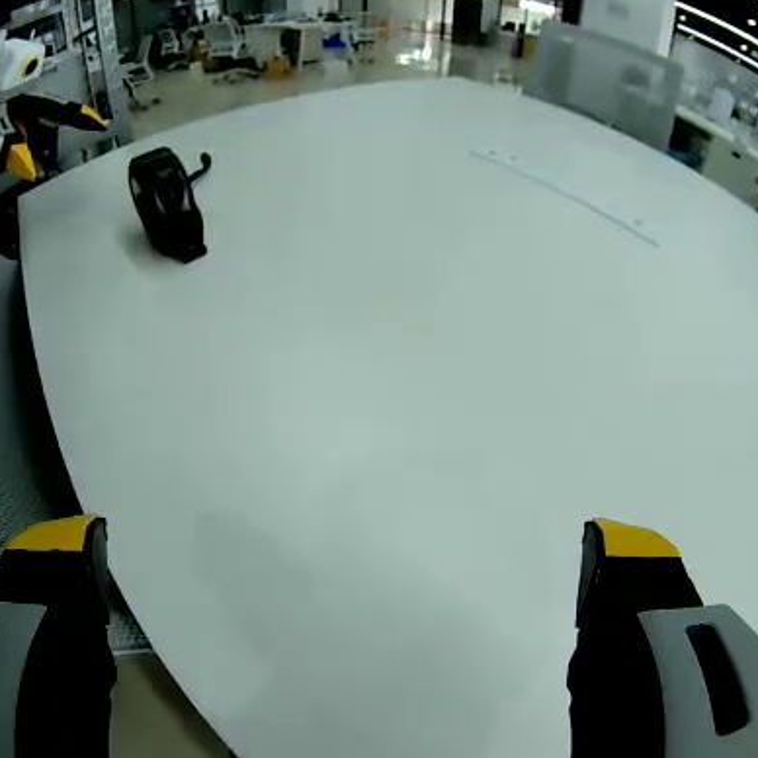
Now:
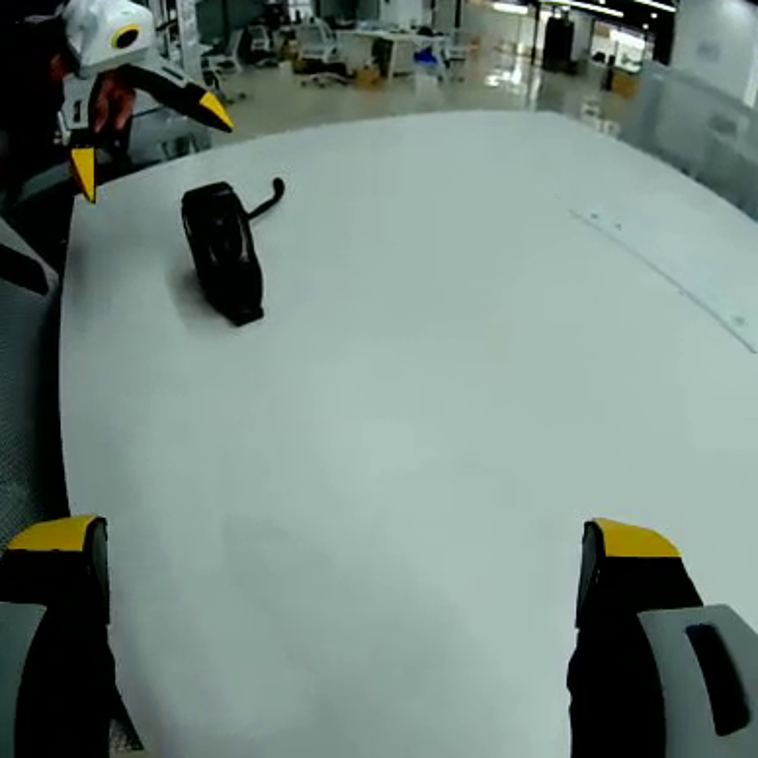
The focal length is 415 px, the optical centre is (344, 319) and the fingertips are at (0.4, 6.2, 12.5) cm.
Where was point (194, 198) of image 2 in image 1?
[139, 162]
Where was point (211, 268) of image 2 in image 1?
[158, 217]
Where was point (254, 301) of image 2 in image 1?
[198, 239]
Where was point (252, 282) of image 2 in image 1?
[195, 224]
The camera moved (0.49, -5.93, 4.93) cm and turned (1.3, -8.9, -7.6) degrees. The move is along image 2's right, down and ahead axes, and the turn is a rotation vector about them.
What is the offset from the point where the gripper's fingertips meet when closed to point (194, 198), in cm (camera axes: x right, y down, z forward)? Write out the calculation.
In image 1: (139, 162)
Lens distortion: too large to triangulate
Estimated depth ~ 29.9 cm
Right of the camera ~ -11.7 cm
Down from the camera ~ -9.5 cm
Offset = (right, down, depth) - fingertips = (-11.7, -9.5, 29.9) - (0.4, 6.2, 12.5) = (-12.1, -15.7, 17.4) cm
Between the fingers? no
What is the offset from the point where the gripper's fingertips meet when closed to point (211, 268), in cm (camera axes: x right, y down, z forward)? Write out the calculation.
In image 1: (158, 217)
Lens distortion: too large to triangulate
Estimated depth ~ 29.6 cm
Right of the camera ~ -9.8 cm
Down from the camera ~ -3.8 cm
Offset = (right, down, depth) - fingertips = (-9.8, -3.8, 29.6) - (0.4, 6.2, 12.5) = (-10.2, -10.0, 17.1) cm
Between the fingers? no
